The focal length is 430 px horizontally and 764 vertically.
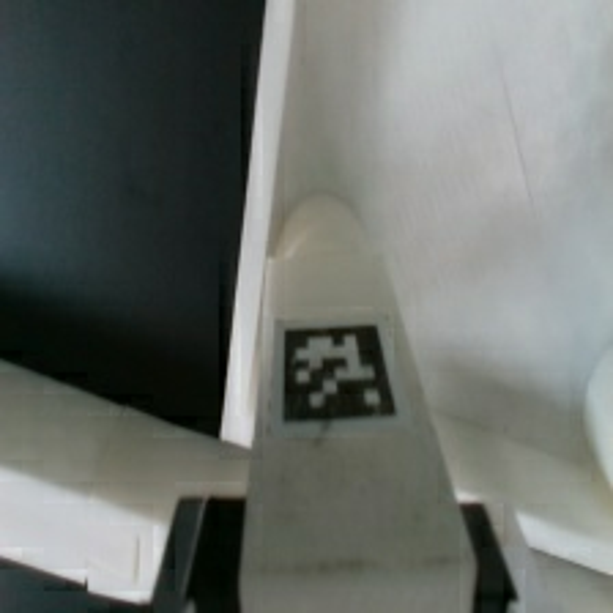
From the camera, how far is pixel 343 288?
0.096 m

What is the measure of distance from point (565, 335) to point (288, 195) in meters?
0.100

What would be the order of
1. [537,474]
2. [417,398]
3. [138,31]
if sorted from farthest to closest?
[537,474]
[138,31]
[417,398]

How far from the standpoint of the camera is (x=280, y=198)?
0.447 ft

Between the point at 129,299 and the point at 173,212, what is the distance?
0.078 ft

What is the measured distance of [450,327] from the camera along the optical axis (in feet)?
0.489

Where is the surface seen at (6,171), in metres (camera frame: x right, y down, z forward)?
(-0.095, -0.023, 0.135)

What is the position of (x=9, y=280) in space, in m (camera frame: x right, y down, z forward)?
(-0.100, -0.004, 0.143)

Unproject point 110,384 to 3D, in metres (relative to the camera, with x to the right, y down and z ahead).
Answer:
(-0.070, 0.016, 0.153)

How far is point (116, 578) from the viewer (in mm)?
134

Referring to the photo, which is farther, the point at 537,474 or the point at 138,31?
the point at 537,474

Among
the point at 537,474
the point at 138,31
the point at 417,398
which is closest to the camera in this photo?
the point at 417,398

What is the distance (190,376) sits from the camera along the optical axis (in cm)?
15.3

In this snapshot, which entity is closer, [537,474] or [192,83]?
[192,83]

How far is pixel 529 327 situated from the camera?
15.0 centimetres

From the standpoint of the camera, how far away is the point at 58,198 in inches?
5.40

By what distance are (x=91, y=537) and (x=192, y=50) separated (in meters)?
0.088

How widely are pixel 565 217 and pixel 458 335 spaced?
1.55 inches

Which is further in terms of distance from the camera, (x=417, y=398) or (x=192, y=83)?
(x=192, y=83)

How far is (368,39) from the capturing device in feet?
0.415

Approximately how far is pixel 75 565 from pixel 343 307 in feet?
0.327

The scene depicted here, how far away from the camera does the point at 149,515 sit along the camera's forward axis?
0.132 meters
